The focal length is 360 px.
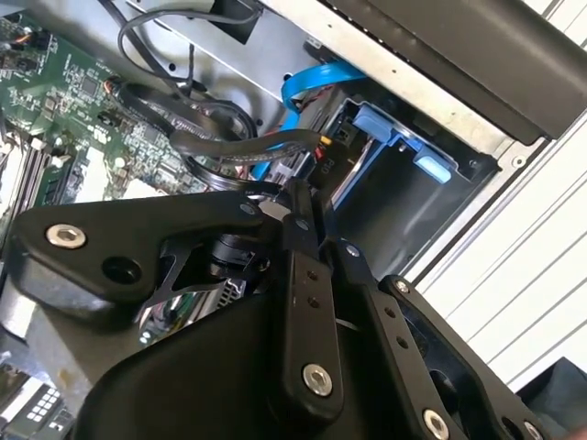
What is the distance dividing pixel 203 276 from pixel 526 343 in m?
0.396

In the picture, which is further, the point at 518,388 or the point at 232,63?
the point at 518,388

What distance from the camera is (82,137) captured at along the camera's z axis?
0.309m

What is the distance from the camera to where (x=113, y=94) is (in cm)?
28.0

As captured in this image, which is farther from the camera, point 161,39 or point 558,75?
point 161,39

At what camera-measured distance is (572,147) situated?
0.292m

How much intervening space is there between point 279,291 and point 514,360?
0.406 metres

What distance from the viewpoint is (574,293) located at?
1.132 feet

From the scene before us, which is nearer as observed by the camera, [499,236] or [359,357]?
[359,357]

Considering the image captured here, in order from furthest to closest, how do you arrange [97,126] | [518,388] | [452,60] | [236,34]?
[518,388] → [97,126] → [236,34] → [452,60]

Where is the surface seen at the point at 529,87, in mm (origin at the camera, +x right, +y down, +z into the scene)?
(86, -48, 130)

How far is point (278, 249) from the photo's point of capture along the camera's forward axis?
10.8 cm

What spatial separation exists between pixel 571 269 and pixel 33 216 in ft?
1.347

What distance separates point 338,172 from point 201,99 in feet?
0.546

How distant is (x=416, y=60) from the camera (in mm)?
130

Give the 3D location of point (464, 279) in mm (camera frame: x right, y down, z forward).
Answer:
(167, 59, 351)

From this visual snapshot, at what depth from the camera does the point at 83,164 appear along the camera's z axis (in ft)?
1.043

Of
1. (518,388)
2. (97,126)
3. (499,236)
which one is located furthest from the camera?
(518,388)

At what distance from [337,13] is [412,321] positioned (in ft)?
0.349

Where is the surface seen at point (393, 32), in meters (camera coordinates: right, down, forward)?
(0.036, -0.066, 0.127)

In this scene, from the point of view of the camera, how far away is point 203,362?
0.219ft

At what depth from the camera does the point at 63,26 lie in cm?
28.5

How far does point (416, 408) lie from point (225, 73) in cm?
28.0
